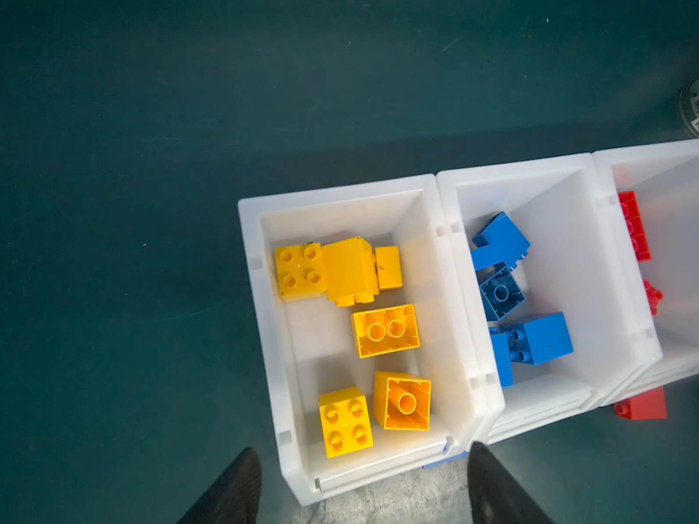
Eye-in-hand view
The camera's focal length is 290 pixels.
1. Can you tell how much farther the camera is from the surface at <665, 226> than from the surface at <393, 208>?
roughly 4.5 centimeters
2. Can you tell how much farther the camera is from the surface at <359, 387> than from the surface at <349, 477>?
roughly 4.7 centimeters
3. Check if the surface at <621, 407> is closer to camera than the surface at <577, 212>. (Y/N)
N
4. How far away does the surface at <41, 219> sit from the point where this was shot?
roughly 22.9 centimeters
